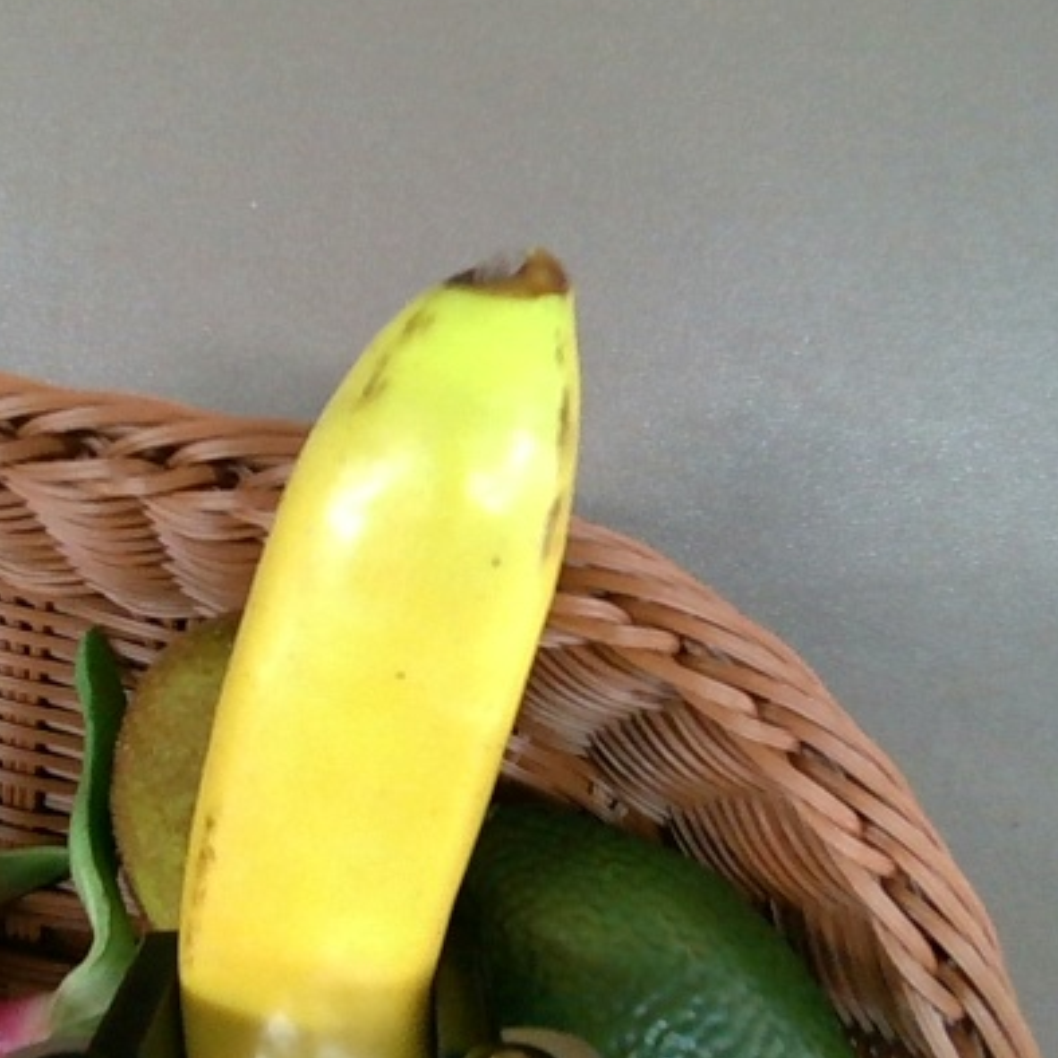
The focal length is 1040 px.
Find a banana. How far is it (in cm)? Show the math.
Location: (406, 575)
Edges: (218, 713), (499, 772)
Span in the image = √((499 − 218)² + (772 − 713)²) = 287 px
Real span ≈ 3.6 cm
Distance = focal length × real span / span in the image = 1040 × 3.6 / 287 = 13.0 cm
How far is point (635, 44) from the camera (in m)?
0.204
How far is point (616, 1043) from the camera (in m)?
0.150
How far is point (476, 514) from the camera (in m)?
0.117
